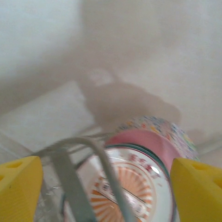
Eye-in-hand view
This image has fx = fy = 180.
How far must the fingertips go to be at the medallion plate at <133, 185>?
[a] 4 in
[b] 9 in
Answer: b
